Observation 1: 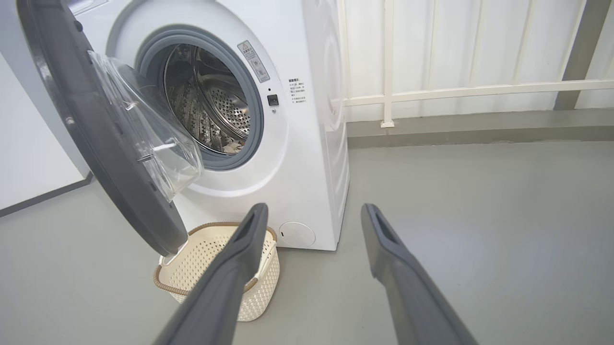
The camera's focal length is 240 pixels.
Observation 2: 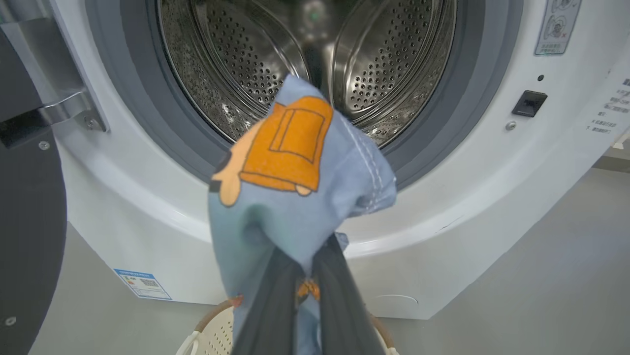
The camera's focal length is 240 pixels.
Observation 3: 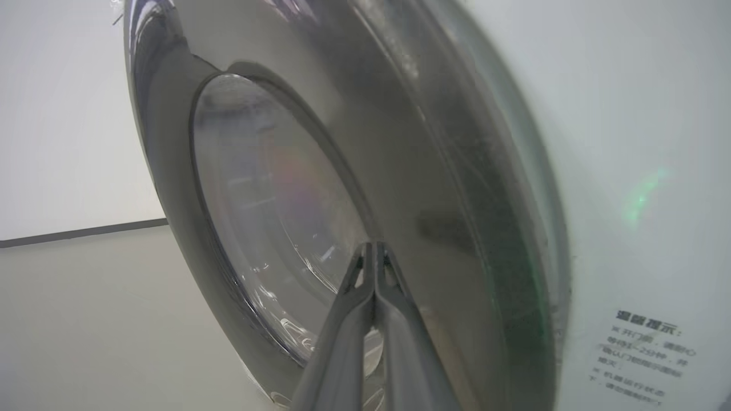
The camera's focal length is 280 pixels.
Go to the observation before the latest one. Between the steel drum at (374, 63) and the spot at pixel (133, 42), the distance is 38.2cm.
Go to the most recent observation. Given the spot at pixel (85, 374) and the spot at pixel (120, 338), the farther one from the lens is the spot at pixel (120, 338).
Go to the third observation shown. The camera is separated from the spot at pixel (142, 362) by 68.7cm.
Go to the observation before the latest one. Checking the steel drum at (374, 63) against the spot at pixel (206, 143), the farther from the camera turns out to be the steel drum at (374, 63).
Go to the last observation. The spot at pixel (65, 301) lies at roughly 94.0cm from the camera.
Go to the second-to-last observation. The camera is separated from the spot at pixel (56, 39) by 15.7cm.
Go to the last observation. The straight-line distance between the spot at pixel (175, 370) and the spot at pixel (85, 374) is 23.5cm.
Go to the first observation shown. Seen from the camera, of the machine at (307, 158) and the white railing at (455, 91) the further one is the white railing.
